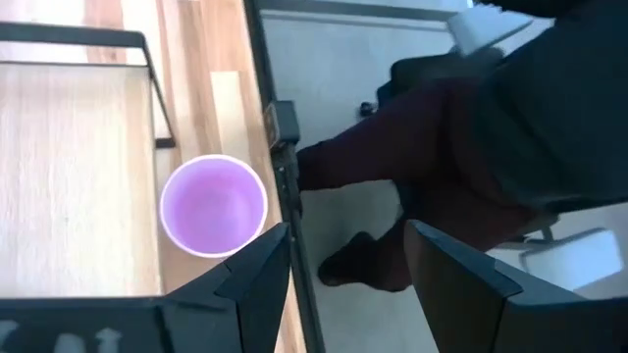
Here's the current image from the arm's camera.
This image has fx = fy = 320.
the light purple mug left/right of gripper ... left
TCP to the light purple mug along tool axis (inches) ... 8.6
